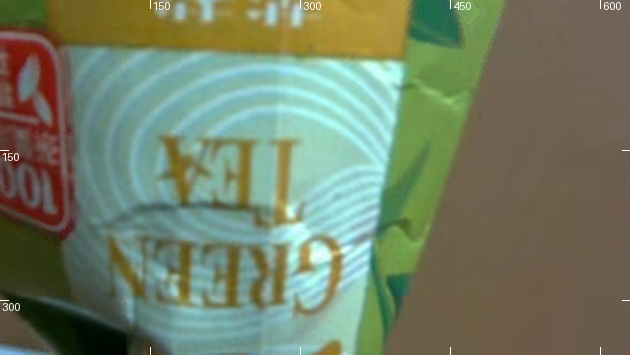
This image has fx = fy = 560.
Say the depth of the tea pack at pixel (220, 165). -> That's 5.4 centimetres.
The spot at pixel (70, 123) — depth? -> It's roughly 5.4 centimetres from the lens.
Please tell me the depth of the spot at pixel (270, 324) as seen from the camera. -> 5.8 centimetres, roughly.
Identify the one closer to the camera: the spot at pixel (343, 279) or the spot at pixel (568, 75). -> The spot at pixel (343, 279) is in front.
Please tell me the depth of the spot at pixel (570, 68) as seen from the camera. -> 34.0 centimetres or so.
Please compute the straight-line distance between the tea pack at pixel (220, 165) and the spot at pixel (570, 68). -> I'd say 33.0 centimetres.
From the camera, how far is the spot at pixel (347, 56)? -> About 5.5 centimetres.
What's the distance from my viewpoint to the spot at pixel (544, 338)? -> 49.6 centimetres, roughly.
